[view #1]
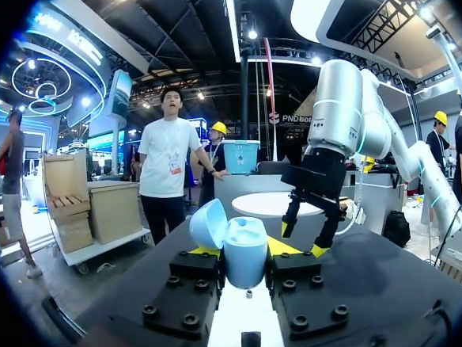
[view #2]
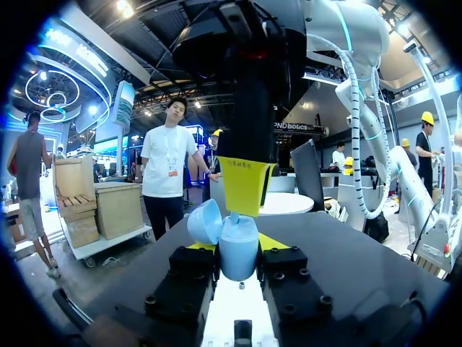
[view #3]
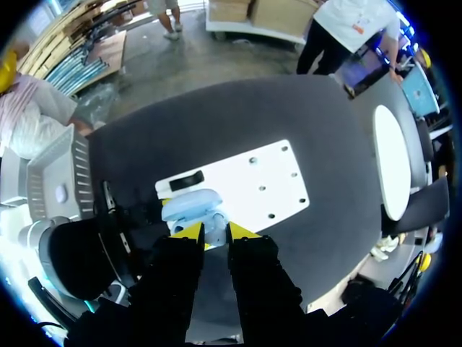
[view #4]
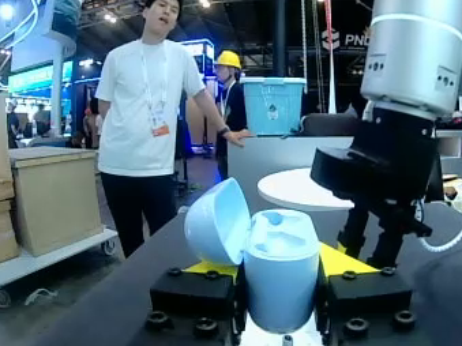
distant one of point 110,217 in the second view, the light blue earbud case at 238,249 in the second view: Point 110,217 in the second view.
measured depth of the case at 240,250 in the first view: 8 centimeters.
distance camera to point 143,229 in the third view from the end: 144 centimeters.
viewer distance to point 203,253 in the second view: 8 centimeters.
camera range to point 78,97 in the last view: 545 centimeters.
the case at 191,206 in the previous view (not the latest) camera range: 10 centimeters.
